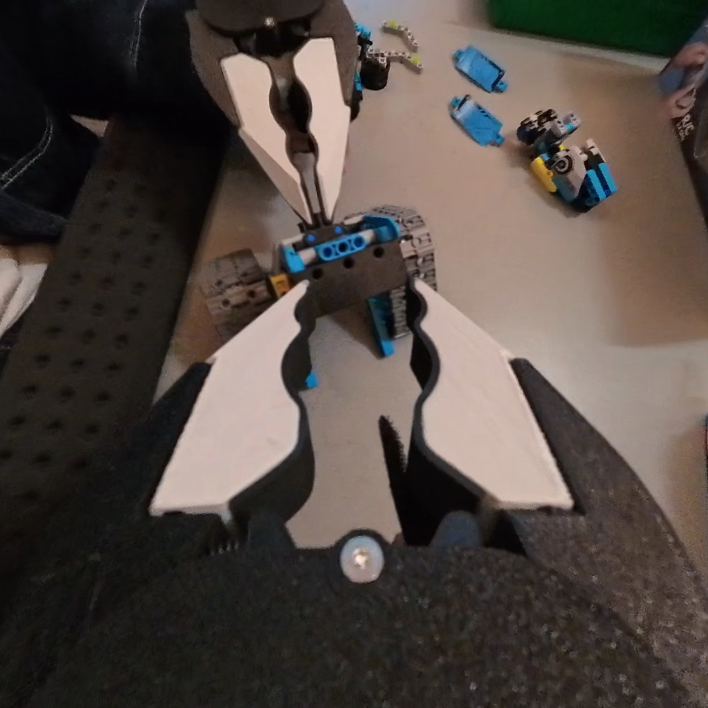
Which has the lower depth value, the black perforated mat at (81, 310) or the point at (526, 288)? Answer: The black perforated mat at (81, 310) is the nearer one.
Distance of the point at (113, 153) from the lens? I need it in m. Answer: The camera is 0.311 m from the point at (113, 153).
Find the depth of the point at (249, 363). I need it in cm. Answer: The point at (249, 363) sits about 9.4 cm away.
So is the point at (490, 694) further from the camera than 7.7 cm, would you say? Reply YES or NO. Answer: NO
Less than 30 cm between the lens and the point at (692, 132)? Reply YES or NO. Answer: NO
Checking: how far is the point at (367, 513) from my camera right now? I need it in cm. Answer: That's 28.4 cm.
